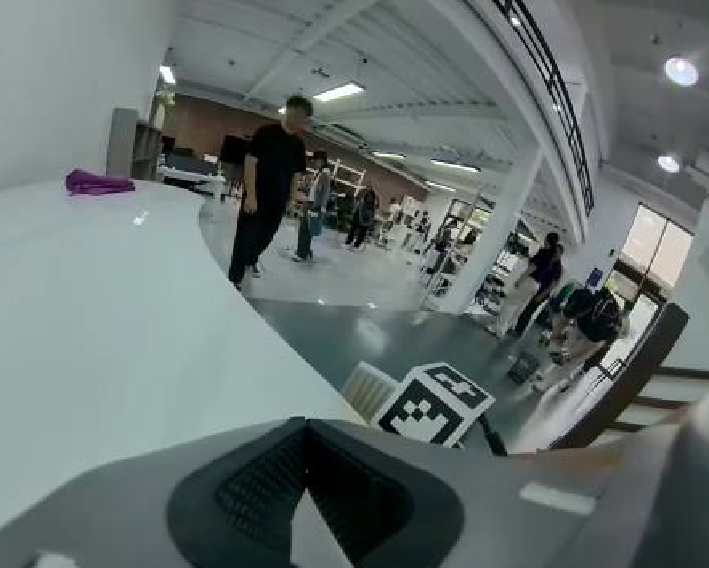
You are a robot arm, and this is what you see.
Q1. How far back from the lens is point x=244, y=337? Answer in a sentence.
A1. In this image, the depth of point x=244, y=337 is roughly 19.0 cm.

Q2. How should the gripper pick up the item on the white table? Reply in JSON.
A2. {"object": "purple cloth", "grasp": "pinch a raised fold from above", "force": "gentle", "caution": "avoid pressing the fingers into the table"}

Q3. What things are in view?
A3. White table, purple cloth, people, black-and-white marker cube, ceiling lights, gripper

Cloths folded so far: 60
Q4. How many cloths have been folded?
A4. 60 cloths

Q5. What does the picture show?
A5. A gripper beside a curved white table with a purple cloth on it, in a large open room where several people are standing.

